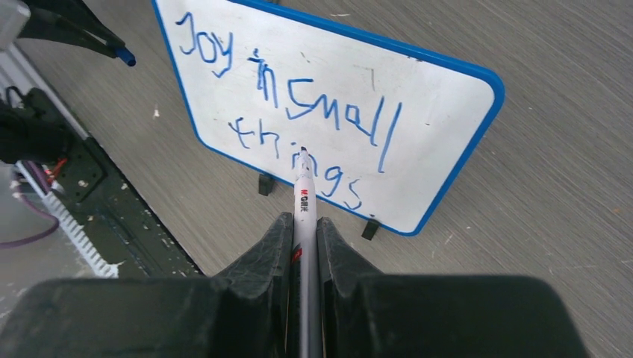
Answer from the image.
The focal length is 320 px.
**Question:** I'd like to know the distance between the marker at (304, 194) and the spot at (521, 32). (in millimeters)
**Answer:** 378 millimeters.

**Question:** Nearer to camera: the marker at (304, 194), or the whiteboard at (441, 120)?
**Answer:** The marker.

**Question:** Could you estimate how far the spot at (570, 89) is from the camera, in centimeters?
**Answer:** 35.6 centimeters.

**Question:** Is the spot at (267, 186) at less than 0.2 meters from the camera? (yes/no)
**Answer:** No.

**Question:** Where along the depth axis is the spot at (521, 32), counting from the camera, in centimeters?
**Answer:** 37.0 centimeters.

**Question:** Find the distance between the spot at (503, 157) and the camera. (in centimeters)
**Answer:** 36.9 centimeters.

